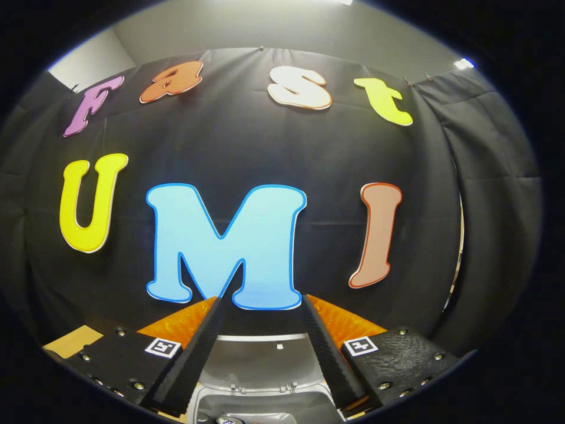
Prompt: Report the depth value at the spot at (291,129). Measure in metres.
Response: About 0.401 metres

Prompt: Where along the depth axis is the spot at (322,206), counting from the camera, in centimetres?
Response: About 39.0 centimetres

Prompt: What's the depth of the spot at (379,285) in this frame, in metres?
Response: About 0.444 metres

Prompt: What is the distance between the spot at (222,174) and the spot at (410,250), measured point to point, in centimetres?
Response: About 56.8 centimetres

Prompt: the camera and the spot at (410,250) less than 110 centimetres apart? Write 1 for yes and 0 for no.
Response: 1

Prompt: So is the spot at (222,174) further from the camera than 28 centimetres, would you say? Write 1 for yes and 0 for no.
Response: 1

